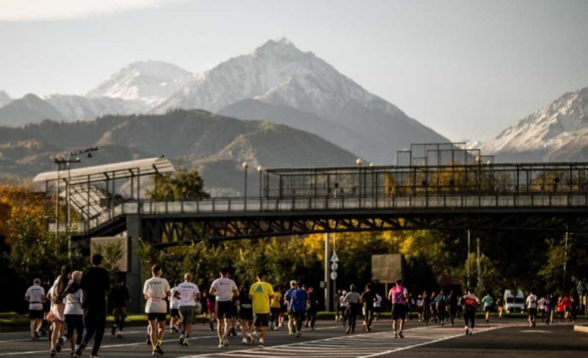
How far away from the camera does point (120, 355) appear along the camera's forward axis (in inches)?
1038

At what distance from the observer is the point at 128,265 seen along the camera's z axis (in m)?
74.4

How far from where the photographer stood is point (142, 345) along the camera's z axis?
3061 centimetres

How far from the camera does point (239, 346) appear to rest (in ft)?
101

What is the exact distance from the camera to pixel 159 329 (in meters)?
27.1

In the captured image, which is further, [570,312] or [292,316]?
[570,312]

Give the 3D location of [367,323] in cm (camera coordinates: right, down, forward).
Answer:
(280, 551, 4628)

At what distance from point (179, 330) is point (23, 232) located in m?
28.8

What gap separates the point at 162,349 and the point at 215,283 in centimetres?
413

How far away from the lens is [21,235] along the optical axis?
6794 cm

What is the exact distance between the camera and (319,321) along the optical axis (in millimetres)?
62188

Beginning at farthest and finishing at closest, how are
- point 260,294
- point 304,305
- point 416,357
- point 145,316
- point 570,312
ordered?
point 570,312 > point 145,316 > point 304,305 > point 260,294 > point 416,357

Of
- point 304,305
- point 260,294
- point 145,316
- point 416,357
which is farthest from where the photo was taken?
point 145,316

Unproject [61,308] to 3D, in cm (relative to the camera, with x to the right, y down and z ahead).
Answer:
(-513, 286, 2681)

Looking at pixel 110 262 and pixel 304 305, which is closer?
pixel 304 305

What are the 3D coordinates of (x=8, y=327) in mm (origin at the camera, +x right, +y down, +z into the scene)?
(-10284, 5349, 43594)

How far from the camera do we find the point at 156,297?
1044 inches

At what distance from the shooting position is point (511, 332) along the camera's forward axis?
4469cm

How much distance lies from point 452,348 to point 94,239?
4523cm

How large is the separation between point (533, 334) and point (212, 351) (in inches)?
704

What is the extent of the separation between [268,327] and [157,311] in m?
22.6

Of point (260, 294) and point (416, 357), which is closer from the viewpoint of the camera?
point (416, 357)

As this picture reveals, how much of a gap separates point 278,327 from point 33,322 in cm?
1516
